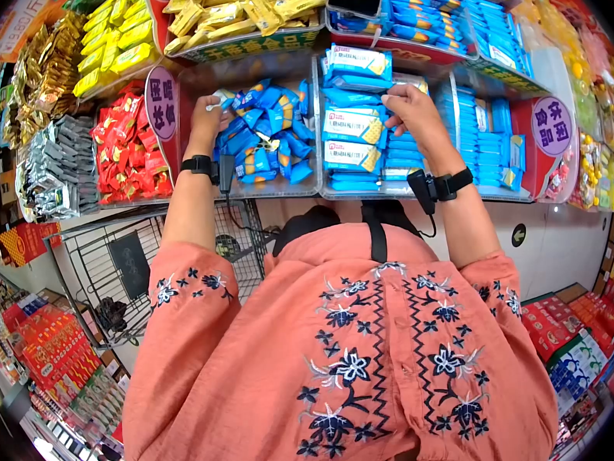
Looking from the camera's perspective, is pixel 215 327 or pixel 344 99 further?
pixel 344 99

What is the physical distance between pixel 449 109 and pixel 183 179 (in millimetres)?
598

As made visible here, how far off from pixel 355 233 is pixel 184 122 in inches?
17.00

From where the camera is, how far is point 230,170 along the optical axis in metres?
0.407

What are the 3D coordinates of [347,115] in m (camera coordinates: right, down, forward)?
(0.069, -0.193, 0.363)

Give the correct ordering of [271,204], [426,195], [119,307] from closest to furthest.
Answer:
[426,195] → [119,307] → [271,204]

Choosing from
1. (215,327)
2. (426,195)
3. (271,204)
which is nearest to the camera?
(215,327)

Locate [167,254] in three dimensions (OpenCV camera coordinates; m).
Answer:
(-0.186, 0.032, 0.279)

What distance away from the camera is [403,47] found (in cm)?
32.3

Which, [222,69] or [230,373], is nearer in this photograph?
[230,373]

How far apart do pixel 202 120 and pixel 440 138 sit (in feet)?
1.332

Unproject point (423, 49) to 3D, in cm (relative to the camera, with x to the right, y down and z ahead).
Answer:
(23.2, -35.2, 32.3)

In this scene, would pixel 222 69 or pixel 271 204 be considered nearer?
pixel 222 69

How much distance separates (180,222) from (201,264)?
85 mm

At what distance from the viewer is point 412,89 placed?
31.0 centimetres

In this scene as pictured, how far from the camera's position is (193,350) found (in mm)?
171

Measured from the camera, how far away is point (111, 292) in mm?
706

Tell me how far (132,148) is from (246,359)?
477 mm

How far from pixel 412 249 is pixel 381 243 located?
55 mm

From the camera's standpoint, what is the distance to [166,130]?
37.2 centimetres

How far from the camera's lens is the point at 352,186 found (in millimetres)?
469

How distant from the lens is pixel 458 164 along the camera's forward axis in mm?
276

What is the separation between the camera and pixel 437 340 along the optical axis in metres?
0.164
